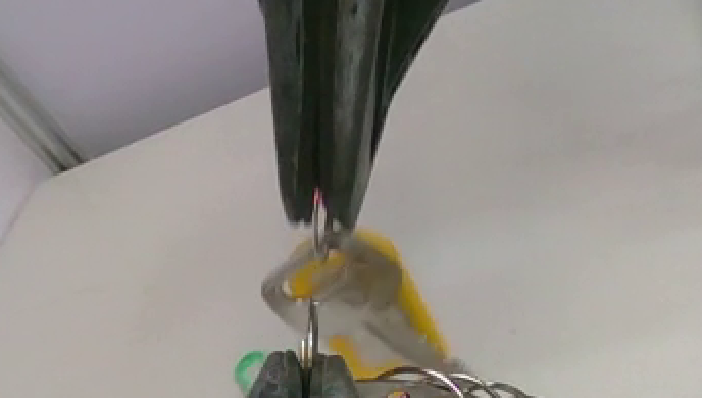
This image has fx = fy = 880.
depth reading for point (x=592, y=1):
674 mm
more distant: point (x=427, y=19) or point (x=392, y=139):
point (x=392, y=139)
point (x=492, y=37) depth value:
705 mm
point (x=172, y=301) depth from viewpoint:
657 mm
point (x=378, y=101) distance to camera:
161 mm
